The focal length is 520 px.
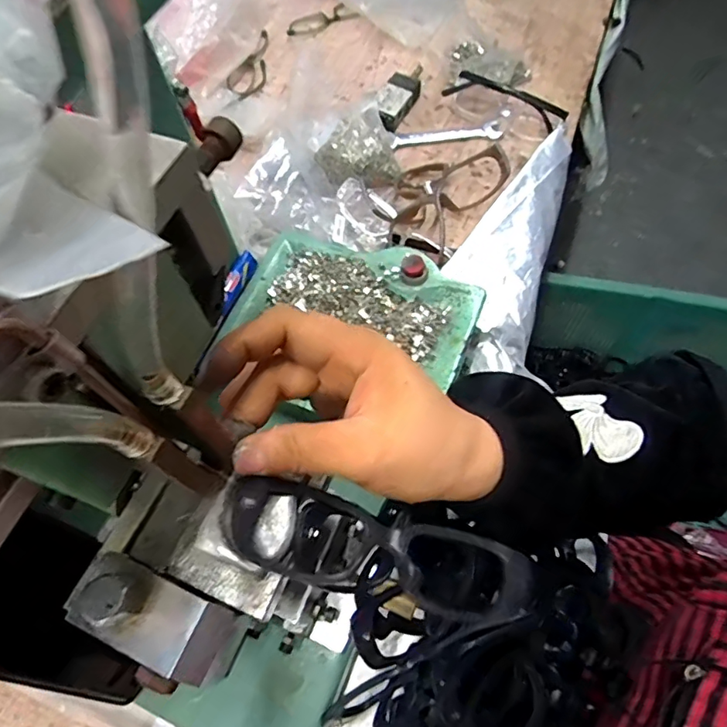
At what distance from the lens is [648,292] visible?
1266 mm

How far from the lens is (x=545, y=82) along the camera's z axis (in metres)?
1.023

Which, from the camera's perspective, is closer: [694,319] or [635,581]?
[635,581]

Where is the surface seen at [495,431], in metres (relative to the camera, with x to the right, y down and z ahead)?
(0.065, 0.033, 0.258)

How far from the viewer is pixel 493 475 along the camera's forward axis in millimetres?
252

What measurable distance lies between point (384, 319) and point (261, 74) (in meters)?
0.599

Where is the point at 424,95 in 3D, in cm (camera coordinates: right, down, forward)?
(9.8, -43.3, 84.4)

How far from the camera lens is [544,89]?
3.330 ft

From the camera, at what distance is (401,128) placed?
763 millimetres

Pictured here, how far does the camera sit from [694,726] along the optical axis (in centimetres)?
24.0

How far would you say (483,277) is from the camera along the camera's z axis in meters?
0.523

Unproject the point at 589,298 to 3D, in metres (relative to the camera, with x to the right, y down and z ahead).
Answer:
(0.571, -0.163, 1.320)

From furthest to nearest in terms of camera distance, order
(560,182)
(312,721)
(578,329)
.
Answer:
(578,329) > (560,182) > (312,721)

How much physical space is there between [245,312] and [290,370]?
0.752 ft

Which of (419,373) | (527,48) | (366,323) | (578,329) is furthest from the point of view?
(578,329)

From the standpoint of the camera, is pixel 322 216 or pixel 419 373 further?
pixel 322 216

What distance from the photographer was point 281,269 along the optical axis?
1.569 ft

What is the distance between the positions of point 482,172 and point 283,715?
62.5 centimetres

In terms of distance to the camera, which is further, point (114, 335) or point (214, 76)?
point (214, 76)

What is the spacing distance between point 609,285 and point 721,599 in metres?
1.136

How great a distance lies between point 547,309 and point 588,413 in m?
1.178

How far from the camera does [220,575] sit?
23.9 cm

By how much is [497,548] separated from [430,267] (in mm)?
270
